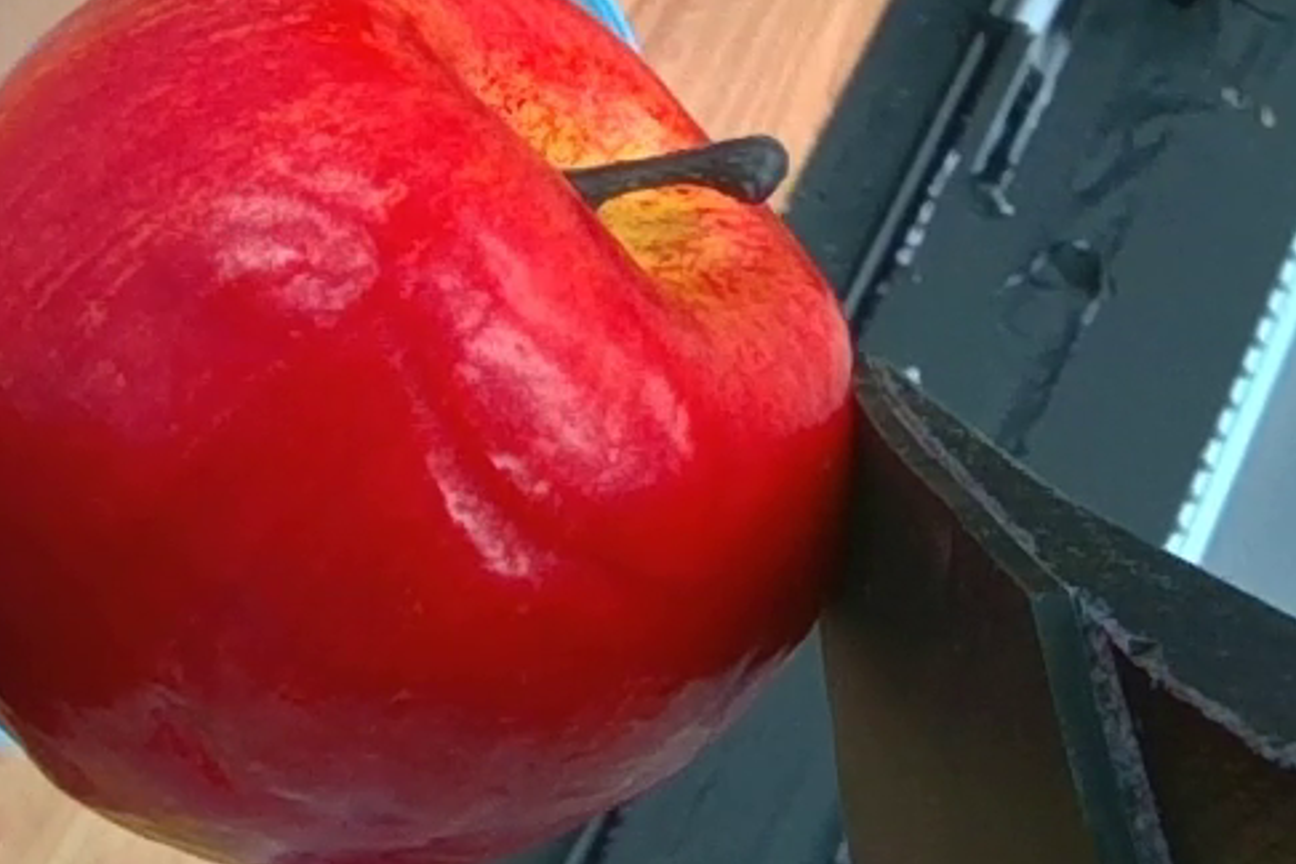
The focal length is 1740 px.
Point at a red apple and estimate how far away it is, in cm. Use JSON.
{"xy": [374, 420], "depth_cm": 10.9}
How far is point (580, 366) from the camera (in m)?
0.11
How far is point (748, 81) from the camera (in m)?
0.53
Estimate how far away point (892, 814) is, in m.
0.12
